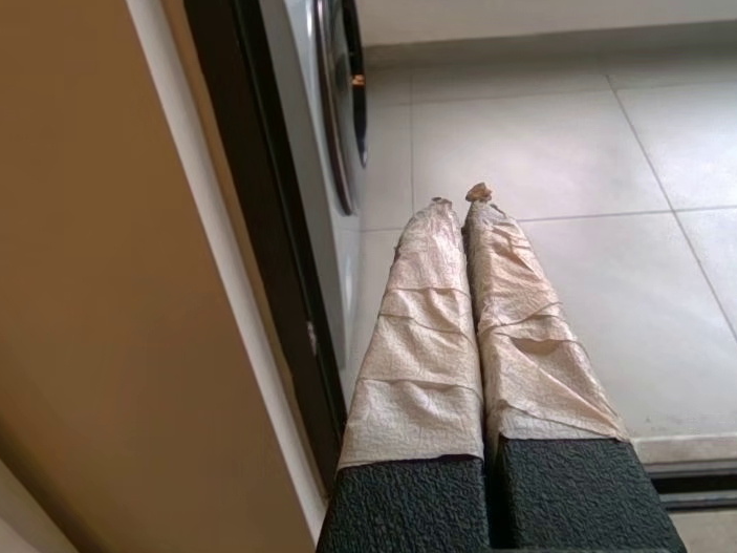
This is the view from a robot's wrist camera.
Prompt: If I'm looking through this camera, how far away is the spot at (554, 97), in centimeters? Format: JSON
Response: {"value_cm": 206.0}

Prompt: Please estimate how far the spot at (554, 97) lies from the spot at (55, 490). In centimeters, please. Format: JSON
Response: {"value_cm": 174.5}

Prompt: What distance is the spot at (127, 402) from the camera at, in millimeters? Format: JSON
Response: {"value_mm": 706}

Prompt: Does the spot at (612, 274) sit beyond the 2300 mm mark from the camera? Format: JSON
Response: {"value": false}

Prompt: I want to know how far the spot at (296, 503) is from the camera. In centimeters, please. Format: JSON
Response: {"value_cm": 83.1}

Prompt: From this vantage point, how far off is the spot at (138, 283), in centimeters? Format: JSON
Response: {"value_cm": 57.6}

